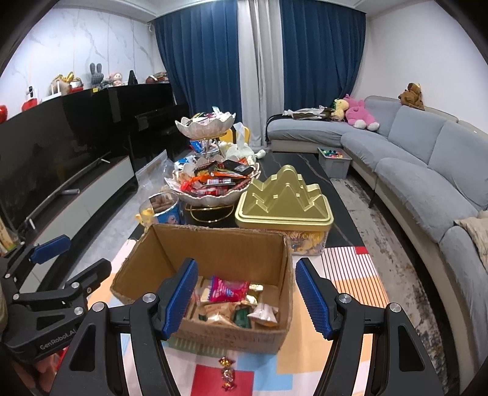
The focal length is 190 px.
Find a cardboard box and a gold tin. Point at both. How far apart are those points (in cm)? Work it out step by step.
Cardboard box: at (210, 262), depth ≈ 32.9 cm
Gold tin: at (285, 199), depth ≈ 36.1 cm
Difference across the image ≈ 18.2 cm
Depth difference = 36.1 − 32.9 = 3.2 cm
Distance = √(difference across the image² + depth difference²) = √(18.2² + 3.2²) = 18.5 cm
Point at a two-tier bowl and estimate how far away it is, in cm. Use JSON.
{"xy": [213, 187], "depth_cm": 49.5}
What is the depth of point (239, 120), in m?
2.359
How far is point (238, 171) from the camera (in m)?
0.533
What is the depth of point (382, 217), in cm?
108.4
